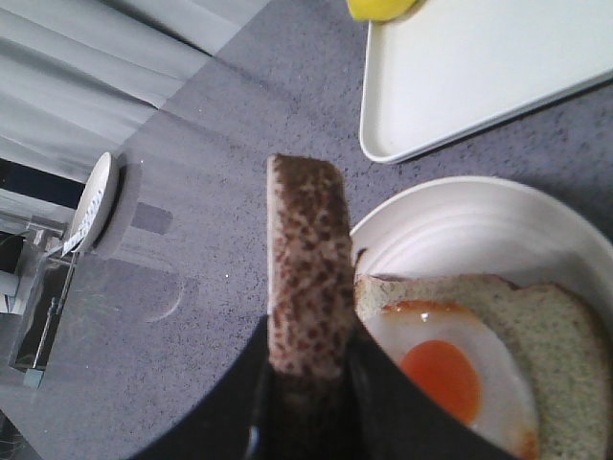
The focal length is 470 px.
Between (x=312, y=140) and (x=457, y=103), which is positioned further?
(x=312, y=140)

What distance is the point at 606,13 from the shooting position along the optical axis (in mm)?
225

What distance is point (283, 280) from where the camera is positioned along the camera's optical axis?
0.088m

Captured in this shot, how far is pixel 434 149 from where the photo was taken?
28.5 cm

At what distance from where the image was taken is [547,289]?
179mm

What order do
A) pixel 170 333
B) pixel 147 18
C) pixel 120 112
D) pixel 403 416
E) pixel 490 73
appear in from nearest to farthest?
1. pixel 403 416
2. pixel 490 73
3. pixel 170 333
4. pixel 147 18
5. pixel 120 112

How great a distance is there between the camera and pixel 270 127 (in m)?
0.478

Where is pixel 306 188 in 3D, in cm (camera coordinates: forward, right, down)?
(9.8, 0.1, -0.6)

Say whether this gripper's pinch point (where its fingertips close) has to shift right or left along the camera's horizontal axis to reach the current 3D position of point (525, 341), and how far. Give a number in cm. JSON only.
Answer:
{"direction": "right", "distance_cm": 8.0}

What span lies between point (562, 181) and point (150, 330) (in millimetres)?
463

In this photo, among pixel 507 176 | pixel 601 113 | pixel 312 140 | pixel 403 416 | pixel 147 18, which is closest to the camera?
pixel 403 416

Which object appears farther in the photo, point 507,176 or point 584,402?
point 507,176

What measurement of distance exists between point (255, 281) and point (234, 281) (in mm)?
36

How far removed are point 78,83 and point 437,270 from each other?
0.781m

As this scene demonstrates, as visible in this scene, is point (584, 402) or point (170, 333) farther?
point (170, 333)

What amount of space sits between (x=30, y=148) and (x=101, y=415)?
2.363 ft

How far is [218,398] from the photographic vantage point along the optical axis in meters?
0.078

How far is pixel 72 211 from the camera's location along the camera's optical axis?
44.22 inches

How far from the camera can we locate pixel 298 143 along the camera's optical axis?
1.378ft

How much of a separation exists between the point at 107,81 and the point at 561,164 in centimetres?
76.2

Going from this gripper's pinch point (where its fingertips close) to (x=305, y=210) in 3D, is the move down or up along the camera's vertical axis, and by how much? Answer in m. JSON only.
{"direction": "up", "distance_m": 0.034}

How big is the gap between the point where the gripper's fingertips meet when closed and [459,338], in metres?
0.101

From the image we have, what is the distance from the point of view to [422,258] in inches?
9.84

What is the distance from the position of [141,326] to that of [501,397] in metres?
0.485

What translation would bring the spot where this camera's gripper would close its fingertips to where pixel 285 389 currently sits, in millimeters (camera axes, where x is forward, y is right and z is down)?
(-32, -6, -1)

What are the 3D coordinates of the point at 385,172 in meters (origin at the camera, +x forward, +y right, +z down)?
(0.312, 0.054, -0.031)

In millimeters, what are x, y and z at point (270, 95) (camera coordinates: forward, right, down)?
(505, -35, -132)
